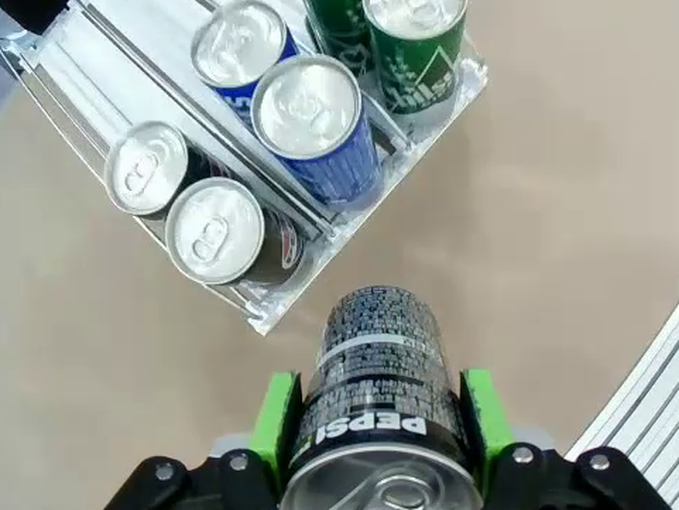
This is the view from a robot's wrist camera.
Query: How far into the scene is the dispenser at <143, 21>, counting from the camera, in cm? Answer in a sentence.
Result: The camera sees the dispenser at <143, 21> at a depth of 41 cm.
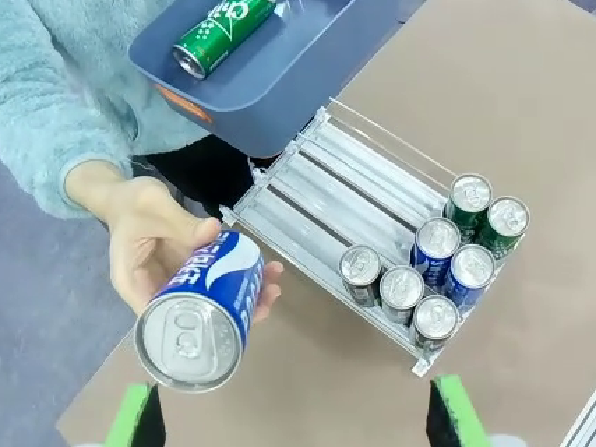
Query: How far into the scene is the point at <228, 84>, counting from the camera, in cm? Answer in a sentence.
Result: The camera sees the point at <228, 84> at a depth of 56 cm.
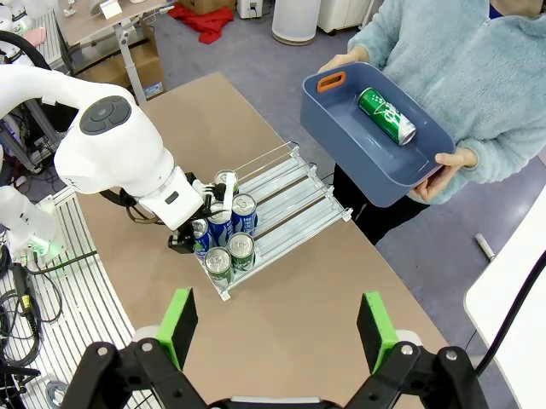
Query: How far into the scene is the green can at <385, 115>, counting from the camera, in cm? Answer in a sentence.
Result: The camera sees the green can at <385, 115> at a depth of 61 cm.
